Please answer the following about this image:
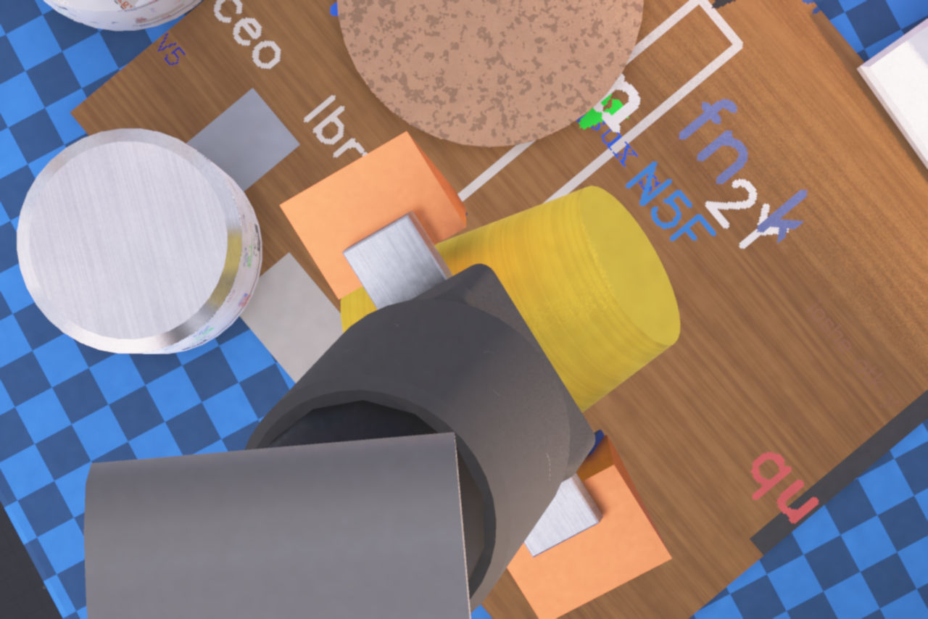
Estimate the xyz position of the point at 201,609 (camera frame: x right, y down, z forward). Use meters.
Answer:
(-0.059, 0.068, 0.870)

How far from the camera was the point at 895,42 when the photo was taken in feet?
4.039

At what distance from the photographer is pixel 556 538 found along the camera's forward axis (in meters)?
1.075

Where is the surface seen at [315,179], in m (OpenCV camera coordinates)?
(-0.048, -0.042, 1.244)

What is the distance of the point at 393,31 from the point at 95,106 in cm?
10.0

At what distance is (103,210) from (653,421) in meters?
0.216

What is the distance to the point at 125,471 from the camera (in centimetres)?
89.8

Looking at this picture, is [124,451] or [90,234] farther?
[124,451]

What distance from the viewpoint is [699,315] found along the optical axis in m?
1.244

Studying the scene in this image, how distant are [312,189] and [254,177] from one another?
17.7 cm

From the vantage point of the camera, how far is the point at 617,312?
3.566 feet

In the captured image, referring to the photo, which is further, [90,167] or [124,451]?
[124,451]

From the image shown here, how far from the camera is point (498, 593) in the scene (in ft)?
4.076

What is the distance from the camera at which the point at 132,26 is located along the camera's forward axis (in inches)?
48.20

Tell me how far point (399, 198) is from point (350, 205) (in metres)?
0.014

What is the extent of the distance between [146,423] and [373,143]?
117 mm

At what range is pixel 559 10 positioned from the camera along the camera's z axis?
4.070ft

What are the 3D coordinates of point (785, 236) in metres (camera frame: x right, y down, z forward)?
(0.104, -0.024, 1.244)

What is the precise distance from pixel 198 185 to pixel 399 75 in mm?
137

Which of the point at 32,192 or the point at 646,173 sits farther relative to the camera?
the point at 646,173

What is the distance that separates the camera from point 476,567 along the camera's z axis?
3.182ft
